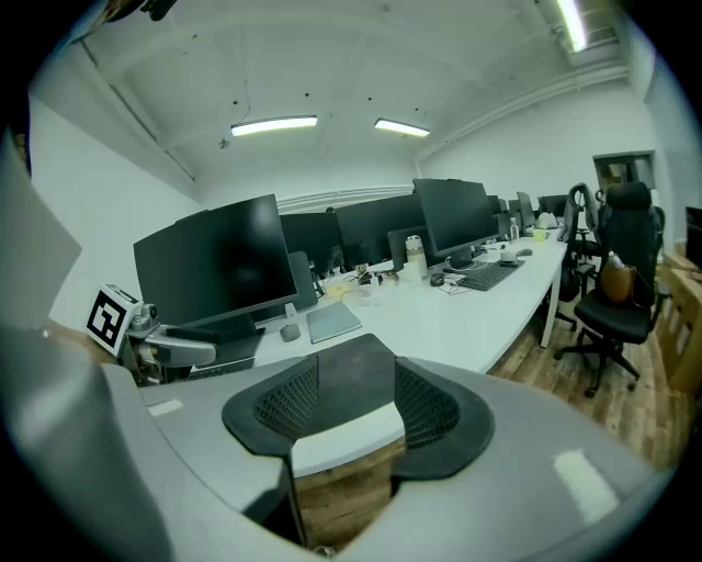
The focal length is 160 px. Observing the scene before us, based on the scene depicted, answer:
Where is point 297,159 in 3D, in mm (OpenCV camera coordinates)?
(-1142, -2433, 2885)

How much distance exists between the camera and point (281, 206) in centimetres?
298.0

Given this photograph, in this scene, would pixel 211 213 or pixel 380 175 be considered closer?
pixel 211 213

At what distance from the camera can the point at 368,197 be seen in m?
3.56

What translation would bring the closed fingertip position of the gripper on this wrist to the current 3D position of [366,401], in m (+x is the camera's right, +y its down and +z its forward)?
(0.028, 0.136, 0.112)

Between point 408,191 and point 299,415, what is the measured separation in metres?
4.64

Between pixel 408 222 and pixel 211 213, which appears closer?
pixel 211 213

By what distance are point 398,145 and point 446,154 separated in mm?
1214

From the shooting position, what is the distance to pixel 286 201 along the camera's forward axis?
298.2 cm

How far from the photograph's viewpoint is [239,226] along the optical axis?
0.40 metres

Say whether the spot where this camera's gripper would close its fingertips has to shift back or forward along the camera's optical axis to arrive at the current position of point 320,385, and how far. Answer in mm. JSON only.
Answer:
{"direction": "forward", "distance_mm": 160}

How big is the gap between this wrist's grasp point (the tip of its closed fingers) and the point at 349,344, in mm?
297

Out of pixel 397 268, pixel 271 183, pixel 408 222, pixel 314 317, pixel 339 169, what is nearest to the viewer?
pixel 314 317

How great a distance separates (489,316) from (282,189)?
363.2cm

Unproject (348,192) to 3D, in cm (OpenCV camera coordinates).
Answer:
(-11.1, -186.0, 336.9)

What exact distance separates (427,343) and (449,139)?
4.56m

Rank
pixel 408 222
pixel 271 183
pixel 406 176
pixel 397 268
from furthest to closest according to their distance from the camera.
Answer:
pixel 406 176, pixel 271 183, pixel 408 222, pixel 397 268

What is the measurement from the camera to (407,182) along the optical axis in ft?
12.50

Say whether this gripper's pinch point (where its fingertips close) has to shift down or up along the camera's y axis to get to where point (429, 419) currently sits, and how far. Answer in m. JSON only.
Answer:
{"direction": "down", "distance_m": 0.022}

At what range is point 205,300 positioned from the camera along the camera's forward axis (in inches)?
15.02

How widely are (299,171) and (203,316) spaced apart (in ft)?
11.51

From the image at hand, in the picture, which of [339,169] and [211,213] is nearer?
[211,213]

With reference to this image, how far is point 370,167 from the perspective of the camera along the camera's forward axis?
3.43 m

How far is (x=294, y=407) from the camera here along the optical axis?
80mm

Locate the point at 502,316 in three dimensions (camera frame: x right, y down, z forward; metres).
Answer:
(0.362, 0.094, 0.314)

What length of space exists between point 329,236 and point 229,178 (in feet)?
10.56

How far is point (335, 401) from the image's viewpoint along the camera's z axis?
22.9 centimetres
